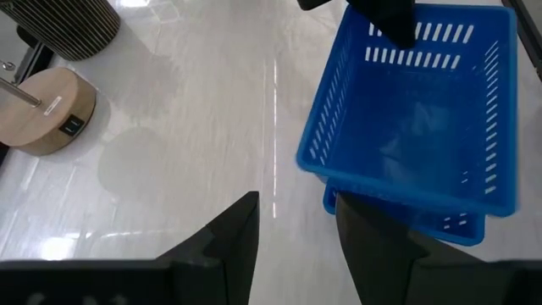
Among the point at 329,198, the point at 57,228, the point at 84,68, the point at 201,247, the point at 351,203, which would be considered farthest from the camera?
the point at 84,68

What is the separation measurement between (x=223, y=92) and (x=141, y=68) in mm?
177

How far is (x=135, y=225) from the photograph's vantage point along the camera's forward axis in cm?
34.7

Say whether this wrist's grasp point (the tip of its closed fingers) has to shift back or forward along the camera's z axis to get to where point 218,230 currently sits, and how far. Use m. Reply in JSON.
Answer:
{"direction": "back", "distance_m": 0.038}

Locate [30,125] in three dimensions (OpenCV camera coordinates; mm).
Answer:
(-355, -43, 395)

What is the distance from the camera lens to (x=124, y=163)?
39.7 cm

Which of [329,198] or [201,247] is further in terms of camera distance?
[329,198]

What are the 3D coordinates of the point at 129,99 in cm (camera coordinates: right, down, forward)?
(-23.8, -9.2, 45.3)

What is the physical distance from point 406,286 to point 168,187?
34.8 centimetres

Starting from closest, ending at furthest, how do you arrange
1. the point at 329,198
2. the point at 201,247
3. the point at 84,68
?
the point at 201,247 < the point at 329,198 < the point at 84,68

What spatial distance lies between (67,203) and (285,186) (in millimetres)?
311

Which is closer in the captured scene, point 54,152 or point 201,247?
point 201,247

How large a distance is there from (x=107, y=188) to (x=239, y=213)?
14.66 inches

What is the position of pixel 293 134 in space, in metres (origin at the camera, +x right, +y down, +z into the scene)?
(0.027, -0.028, 0.369)

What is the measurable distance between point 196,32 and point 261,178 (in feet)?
1.07

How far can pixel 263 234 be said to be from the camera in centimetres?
31.4

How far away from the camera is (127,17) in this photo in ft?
1.84

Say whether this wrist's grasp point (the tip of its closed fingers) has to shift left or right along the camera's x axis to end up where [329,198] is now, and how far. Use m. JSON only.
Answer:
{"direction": "right", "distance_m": 0.041}

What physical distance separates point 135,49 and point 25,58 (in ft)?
0.71

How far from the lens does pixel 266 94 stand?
409 mm

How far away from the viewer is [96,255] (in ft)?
1.11

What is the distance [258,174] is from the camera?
35.0 centimetres

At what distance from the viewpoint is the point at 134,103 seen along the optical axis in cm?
44.8

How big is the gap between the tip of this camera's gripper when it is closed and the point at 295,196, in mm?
221

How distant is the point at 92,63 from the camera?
505 millimetres

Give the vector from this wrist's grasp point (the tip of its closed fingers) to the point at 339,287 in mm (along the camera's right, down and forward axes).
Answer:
(56, 115, 165)
